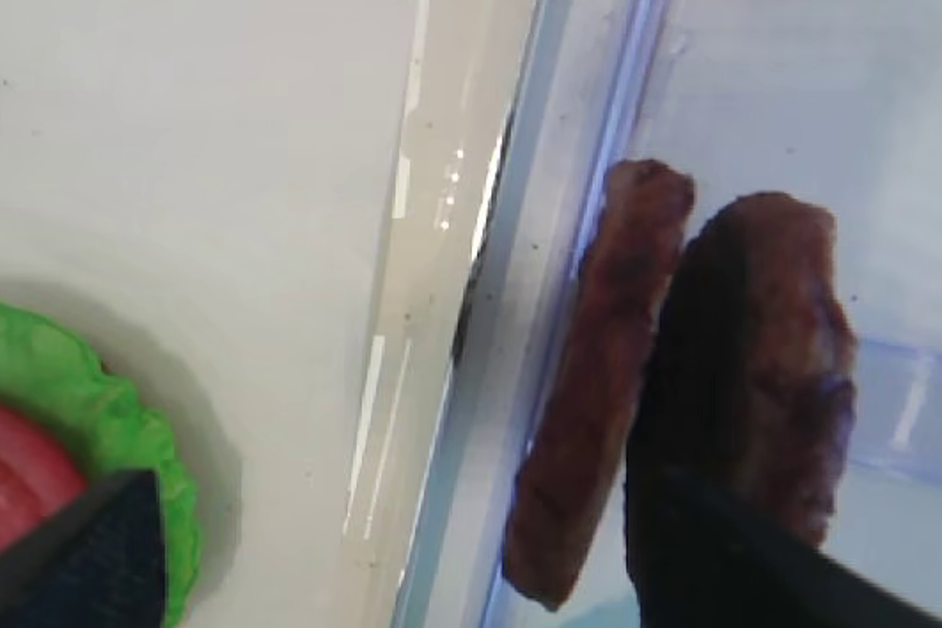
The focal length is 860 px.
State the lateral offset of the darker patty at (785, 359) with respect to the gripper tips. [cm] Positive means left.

-5.8

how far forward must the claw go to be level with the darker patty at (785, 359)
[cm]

1.6

